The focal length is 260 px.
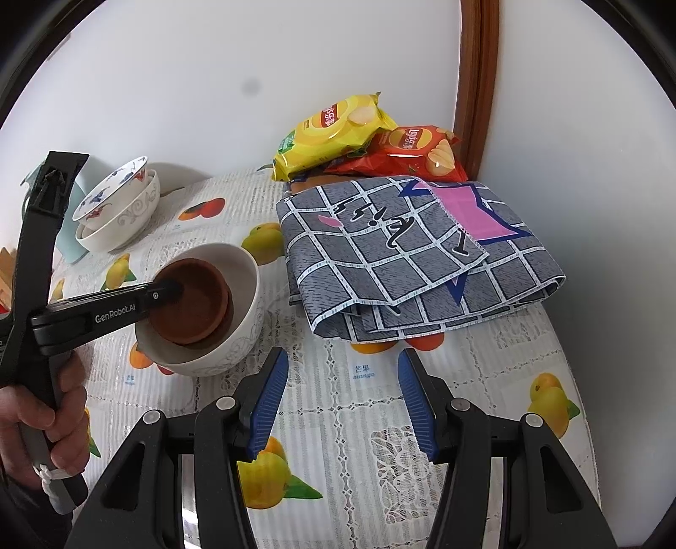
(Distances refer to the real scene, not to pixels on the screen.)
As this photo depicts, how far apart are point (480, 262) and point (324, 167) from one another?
0.26 meters

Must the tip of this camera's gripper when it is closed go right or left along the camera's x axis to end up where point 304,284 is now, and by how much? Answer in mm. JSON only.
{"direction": "left", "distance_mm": 29}

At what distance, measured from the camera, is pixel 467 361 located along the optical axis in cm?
19.4

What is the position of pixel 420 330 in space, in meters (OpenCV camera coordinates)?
(0.062, 0.034, 0.203)

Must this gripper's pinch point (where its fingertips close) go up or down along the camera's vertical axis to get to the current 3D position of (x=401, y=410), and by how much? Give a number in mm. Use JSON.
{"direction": "down", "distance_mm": 56}

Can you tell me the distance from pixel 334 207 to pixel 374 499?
0.868ft

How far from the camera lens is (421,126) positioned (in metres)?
0.32

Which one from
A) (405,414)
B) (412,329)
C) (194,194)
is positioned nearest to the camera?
(405,414)

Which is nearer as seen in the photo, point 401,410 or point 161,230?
point 401,410

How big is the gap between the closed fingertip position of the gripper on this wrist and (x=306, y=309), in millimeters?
58

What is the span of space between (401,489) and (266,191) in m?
0.40

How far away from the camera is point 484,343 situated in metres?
0.20

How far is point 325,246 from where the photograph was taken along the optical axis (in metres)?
0.21

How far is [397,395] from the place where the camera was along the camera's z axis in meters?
0.18

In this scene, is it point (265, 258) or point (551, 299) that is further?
point (551, 299)

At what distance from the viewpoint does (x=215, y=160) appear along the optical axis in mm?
411

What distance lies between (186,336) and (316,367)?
0.350 feet

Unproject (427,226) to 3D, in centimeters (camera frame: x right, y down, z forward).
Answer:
(8.5, -6.2, 25.0)

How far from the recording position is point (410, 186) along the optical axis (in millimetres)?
260

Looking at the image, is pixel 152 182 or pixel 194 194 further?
pixel 194 194

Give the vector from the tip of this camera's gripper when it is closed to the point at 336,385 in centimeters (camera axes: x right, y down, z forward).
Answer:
(-0.6, 4.0, 6.4)

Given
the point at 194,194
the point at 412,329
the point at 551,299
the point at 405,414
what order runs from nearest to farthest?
the point at 405,414, the point at 412,329, the point at 551,299, the point at 194,194

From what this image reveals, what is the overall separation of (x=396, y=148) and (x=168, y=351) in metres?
0.35

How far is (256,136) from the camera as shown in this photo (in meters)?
0.40

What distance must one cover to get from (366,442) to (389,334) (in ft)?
0.28

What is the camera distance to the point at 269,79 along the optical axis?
31.7 centimetres

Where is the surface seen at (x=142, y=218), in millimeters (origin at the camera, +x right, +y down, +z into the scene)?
(-319, -110, 311)
